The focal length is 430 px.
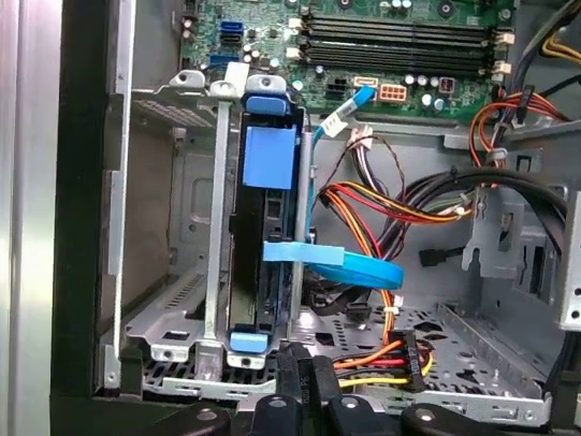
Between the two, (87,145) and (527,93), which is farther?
(527,93)

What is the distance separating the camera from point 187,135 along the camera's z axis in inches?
13.22

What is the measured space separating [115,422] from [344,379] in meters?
0.100

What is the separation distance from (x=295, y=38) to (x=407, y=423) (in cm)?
27.9

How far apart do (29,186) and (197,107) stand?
21.1 centimetres

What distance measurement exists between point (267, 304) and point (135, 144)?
0.128m

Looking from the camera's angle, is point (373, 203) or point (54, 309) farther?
point (373, 203)

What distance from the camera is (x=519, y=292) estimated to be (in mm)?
282

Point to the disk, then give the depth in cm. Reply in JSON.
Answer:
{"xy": [261, 258], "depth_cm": 19.3}

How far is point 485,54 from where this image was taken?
1.007ft

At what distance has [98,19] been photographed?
0.164 meters

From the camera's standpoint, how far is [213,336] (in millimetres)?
196

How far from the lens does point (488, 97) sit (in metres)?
0.318

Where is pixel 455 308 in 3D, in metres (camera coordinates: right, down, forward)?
(0.133, 0.073, 0.345)

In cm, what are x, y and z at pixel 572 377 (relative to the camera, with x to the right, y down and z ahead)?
(11.9, 6.7, 18.1)

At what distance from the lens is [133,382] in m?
0.183

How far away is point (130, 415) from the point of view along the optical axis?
7.09 inches

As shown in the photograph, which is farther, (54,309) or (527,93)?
(527,93)
